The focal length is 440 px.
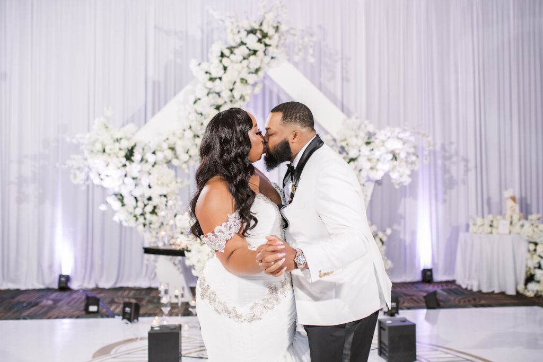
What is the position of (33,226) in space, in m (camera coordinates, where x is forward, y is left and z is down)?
(6.65, 3.63, 0.70)

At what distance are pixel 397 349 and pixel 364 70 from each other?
4790 millimetres

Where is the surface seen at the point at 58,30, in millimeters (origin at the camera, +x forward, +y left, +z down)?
(6816, 3336, -2360)

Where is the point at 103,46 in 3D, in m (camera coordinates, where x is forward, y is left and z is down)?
(6.82, 2.64, -2.10)

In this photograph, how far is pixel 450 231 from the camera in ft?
23.6

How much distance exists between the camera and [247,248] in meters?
1.88

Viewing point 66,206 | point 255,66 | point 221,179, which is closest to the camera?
point 221,179

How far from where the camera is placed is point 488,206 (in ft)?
23.9

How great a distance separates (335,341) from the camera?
6.43ft

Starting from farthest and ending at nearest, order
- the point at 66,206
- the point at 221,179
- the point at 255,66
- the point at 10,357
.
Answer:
the point at 66,206, the point at 255,66, the point at 10,357, the point at 221,179

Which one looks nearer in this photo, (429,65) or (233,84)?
(233,84)

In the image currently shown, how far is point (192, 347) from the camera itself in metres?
3.87

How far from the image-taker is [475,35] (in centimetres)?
737

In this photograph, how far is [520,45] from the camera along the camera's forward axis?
24.6 feet

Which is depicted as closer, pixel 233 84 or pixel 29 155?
pixel 233 84

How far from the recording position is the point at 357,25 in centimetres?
716

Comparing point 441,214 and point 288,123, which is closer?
point 288,123

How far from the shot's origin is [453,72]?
7293 millimetres

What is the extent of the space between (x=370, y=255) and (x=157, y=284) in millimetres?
5091

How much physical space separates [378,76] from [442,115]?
4.13 feet

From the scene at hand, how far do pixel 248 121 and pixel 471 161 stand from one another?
20.5 ft

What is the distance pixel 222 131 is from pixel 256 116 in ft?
16.1

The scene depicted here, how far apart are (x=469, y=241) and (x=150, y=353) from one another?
4.85 metres
